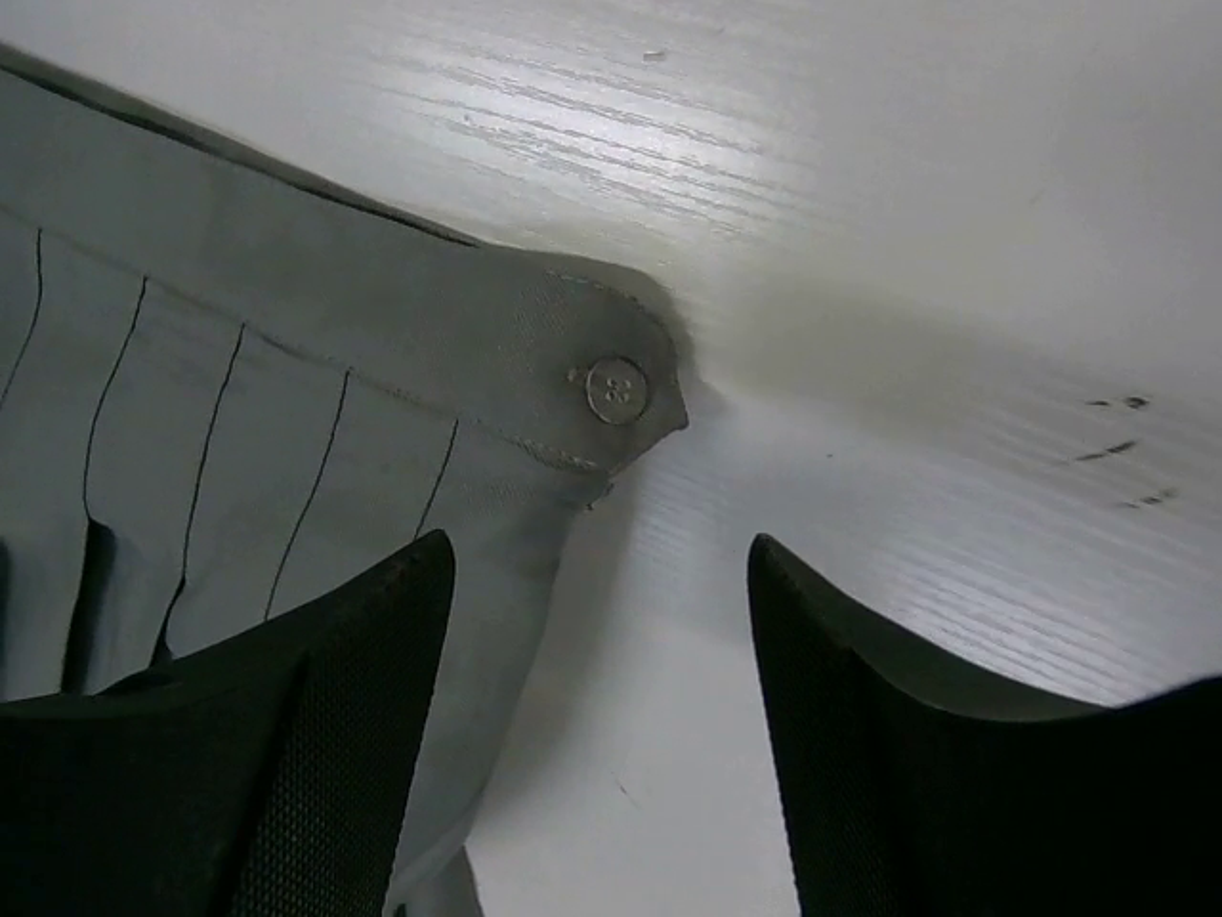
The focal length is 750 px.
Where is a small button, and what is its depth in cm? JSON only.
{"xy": [617, 386], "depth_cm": 18.1}
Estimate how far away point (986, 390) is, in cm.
16.4
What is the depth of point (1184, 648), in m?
0.168
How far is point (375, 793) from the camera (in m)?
0.106
